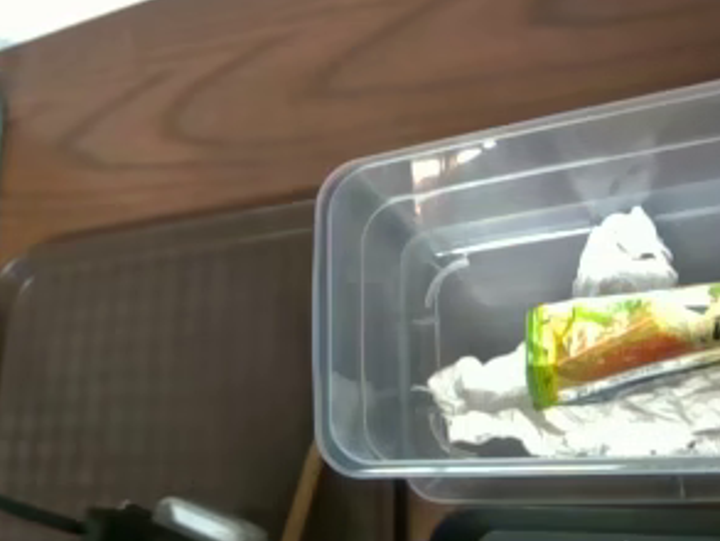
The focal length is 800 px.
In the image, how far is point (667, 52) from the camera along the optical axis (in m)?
0.42

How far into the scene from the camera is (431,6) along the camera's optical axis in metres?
0.48

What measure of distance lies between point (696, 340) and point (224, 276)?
254 mm

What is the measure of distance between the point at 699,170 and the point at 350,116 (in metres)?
0.19

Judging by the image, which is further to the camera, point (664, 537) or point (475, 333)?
point (475, 333)

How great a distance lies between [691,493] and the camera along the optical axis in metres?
0.35

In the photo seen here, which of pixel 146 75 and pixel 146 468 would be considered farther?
pixel 146 75

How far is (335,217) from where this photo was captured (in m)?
0.34

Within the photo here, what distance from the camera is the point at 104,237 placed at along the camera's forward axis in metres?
0.51

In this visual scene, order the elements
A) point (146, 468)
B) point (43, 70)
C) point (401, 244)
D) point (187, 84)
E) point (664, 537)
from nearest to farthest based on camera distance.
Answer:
point (664, 537)
point (401, 244)
point (146, 468)
point (187, 84)
point (43, 70)

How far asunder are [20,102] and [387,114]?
30.3 centimetres

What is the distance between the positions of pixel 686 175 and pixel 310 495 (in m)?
0.23

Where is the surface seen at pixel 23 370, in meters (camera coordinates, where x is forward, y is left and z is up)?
(0.506, 0.224, -0.066)

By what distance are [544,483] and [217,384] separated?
18.6 centimetres

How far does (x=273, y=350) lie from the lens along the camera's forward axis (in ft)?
1.45

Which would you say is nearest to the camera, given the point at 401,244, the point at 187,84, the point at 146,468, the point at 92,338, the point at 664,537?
the point at 664,537

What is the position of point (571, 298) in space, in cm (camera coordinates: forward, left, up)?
(37.3, -9.4, -1.3)

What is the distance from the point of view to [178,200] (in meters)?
0.50

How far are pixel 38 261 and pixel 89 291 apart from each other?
53 millimetres

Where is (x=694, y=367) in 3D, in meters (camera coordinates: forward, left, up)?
(0.338, -0.134, -0.040)

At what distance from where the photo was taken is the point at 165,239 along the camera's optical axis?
492 mm

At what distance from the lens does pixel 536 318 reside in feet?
1.18
